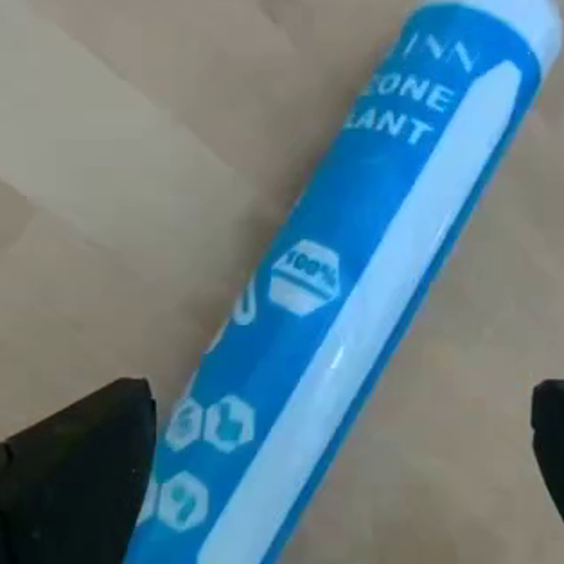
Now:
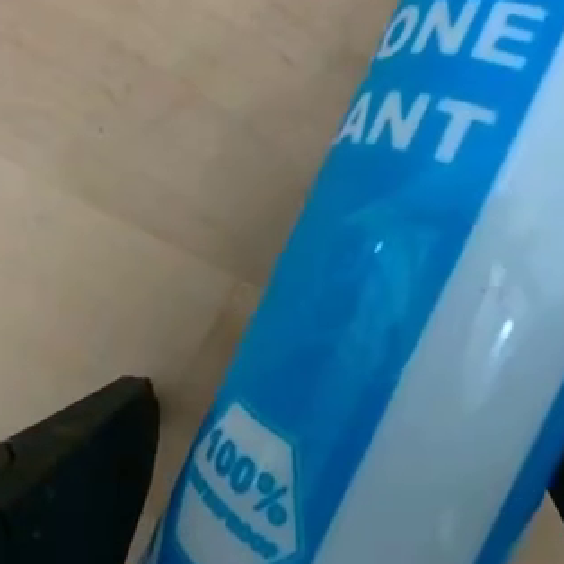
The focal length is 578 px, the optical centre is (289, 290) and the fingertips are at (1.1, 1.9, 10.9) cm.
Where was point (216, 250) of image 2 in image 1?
[253, 174]
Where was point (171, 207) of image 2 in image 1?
[233, 145]
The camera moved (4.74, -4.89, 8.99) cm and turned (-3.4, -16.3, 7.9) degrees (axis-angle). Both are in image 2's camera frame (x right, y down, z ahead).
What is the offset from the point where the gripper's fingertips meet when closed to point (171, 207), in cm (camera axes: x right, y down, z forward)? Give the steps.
Match in image 1: (233, 145)
Lens distortion: small
Corrected for the turn = (233, 145) rotated by (3.4, 16.3, -7.9) degrees = (376, 104)
Shift in x = 376 − 171 = 205 px
Pixels from centre = 376 − 289 = 87 px
Depth = (focal length × move right − pixels from centre × move ahead) ÷ shift = (578 × 4.74 − 87 × 8.99) ÷ 205 = (2739.72 − 782.13) ÷ 205 = 1957.59 ÷ 205 = 9.5 cm
Right of the camera = (x − centre x) × depth ÷ focal length = (171 − 289) × 9.5 ÷ 578 = -1.9 cm
Down from the camera = (y − centre y) × depth ÷ focal length = (207 − 290) × 9.5 ÷ 578 = -1.4 cm
Offset = (right, down, depth) − fingertips = (-1.9, -1.4, 9.5) − (1.1, 1.9, 10.9) = (-3.0, -3.3, -1.4) cm
Between the fingers? no
